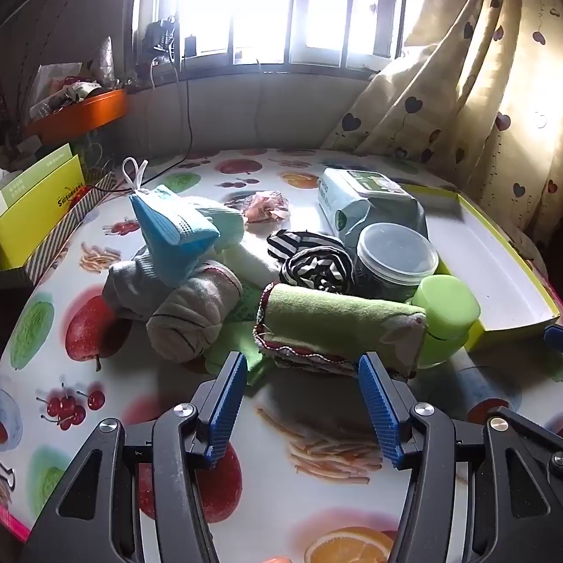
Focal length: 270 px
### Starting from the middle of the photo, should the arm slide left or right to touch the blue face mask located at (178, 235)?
left

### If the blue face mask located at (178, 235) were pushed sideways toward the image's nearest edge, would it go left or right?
left

